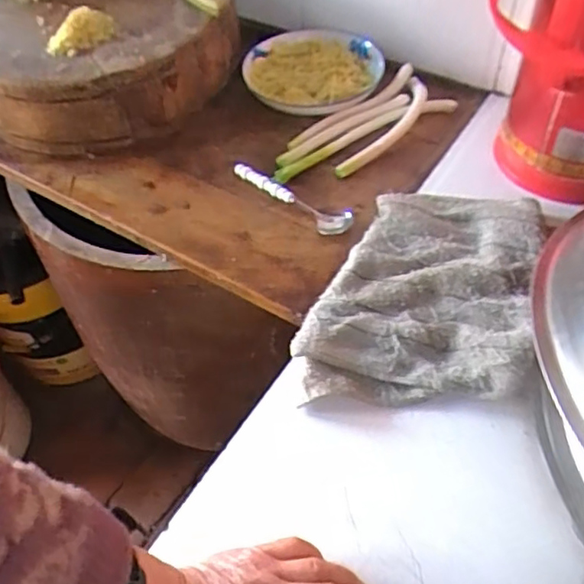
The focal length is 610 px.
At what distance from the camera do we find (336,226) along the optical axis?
2.149 ft

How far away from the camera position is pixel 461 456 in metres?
0.495

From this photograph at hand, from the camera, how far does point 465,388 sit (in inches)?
20.50

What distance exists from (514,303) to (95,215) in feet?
1.498

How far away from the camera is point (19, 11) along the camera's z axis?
0.788 m

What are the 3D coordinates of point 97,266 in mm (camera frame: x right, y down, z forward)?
(-216, -28, 674)

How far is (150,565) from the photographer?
0.406 m

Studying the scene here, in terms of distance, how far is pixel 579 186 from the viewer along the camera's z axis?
0.641 metres

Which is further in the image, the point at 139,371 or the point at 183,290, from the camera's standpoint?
the point at 139,371

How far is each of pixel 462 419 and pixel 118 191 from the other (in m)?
0.462

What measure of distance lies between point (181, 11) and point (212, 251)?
34.8 cm

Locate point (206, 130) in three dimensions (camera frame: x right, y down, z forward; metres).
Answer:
(-0.108, -0.202, 0.761)

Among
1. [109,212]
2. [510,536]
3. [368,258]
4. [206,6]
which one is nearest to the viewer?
[510,536]

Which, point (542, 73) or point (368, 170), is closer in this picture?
point (542, 73)

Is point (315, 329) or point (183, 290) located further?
point (183, 290)

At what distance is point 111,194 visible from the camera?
70.6 centimetres

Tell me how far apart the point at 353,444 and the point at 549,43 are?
38.6cm

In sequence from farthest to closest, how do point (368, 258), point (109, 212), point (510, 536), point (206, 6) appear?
point (206, 6) > point (109, 212) > point (368, 258) > point (510, 536)

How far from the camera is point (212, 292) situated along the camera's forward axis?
693 mm

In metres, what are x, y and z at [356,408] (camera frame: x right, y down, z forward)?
(0.055, 0.099, 0.518)

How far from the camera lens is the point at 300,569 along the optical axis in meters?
0.420

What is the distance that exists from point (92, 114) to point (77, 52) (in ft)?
0.284

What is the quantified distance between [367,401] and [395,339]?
0.063m
